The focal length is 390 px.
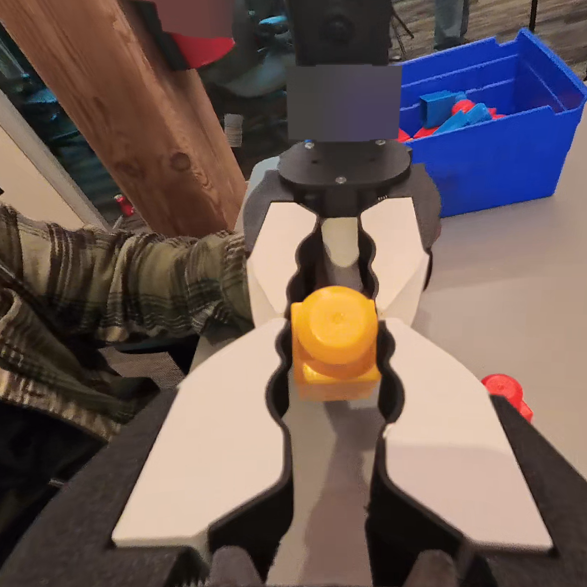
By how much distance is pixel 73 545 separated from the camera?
0.194 feet

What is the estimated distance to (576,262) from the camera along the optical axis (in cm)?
34.7

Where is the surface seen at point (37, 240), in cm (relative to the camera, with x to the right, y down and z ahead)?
(-24.6, -4.4, 42.3)

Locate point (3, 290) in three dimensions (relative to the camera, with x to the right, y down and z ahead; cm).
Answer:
(-26.1, 0.4, 39.1)

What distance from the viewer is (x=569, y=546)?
0.05 m

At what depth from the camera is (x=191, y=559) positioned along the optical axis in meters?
0.06

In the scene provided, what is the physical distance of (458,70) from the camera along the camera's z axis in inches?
20.88

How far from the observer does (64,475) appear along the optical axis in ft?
1.13

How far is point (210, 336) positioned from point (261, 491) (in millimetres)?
381

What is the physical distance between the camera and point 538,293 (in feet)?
1.10

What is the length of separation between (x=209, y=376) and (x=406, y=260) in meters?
0.10

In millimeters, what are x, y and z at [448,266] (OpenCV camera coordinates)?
(162, -24, 396)

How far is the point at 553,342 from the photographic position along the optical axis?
296 millimetres

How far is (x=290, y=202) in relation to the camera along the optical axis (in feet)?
0.70

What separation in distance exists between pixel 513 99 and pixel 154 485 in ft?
2.07
